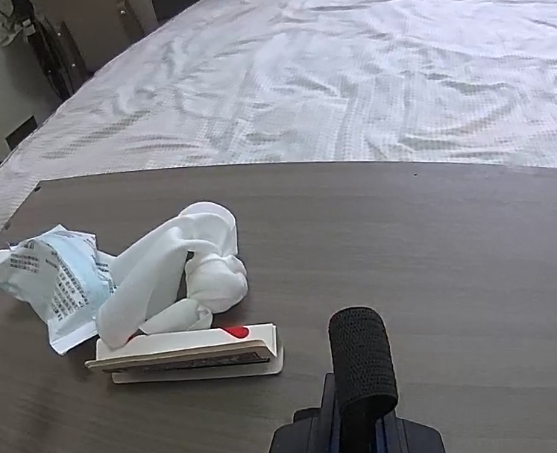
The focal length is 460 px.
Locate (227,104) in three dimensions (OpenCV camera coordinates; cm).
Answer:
(-7.5, -16.9, 62.3)

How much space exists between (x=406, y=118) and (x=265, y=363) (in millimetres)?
391

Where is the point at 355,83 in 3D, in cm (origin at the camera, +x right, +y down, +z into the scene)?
(9.8, -19.5, 59.4)

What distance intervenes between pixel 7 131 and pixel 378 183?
173.0 centimetres

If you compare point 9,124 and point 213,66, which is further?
point 9,124

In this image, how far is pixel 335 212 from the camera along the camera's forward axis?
253mm

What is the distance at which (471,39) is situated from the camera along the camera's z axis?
674 millimetres

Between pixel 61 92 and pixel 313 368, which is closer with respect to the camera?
pixel 313 368

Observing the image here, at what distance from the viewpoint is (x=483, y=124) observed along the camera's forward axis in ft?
1.530

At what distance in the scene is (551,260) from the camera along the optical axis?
192 mm

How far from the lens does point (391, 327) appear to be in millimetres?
188

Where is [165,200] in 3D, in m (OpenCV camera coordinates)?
(-0.077, -0.018, 0.305)

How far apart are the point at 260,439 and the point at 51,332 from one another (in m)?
0.115

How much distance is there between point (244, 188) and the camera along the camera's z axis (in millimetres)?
292

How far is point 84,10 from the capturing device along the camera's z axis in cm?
120.5

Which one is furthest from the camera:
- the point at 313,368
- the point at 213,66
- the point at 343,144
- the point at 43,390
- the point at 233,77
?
the point at 213,66

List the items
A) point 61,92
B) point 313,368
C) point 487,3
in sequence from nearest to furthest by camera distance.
point 313,368 → point 487,3 → point 61,92

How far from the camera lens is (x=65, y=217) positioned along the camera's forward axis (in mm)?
327

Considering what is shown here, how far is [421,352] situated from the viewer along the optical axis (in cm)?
17.6

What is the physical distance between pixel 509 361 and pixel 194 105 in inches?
22.81

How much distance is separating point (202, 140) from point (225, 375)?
413 millimetres

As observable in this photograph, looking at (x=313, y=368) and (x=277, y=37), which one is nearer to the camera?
(x=313, y=368)

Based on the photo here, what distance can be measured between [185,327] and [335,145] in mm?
331
